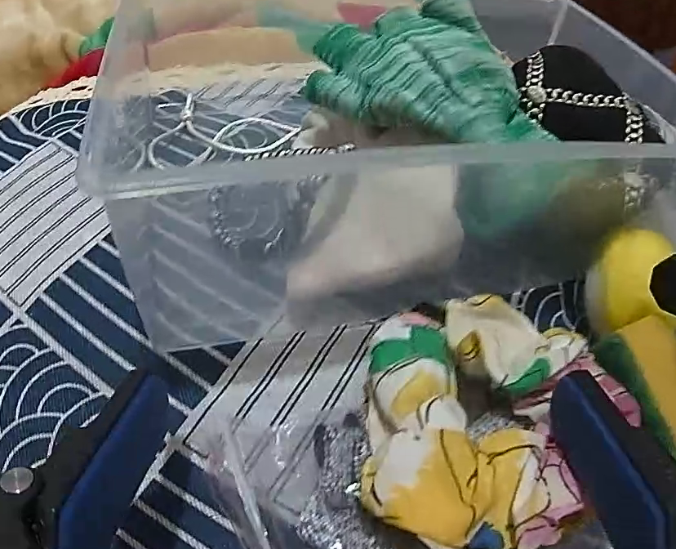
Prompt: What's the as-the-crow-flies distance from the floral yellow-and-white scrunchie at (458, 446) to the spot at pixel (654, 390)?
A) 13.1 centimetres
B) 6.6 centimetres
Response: B)

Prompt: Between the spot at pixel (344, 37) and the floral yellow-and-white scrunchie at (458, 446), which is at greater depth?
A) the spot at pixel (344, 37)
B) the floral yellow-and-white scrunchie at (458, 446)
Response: A)

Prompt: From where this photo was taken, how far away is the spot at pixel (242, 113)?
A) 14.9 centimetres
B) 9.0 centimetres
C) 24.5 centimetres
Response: C)

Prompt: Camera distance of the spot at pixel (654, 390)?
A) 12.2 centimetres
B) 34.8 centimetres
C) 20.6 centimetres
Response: A)

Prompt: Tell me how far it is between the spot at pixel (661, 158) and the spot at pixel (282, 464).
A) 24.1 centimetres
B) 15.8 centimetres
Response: B)

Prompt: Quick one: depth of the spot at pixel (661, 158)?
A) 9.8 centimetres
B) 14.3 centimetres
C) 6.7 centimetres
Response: B)

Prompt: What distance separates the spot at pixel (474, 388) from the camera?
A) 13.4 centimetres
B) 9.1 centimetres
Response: A)

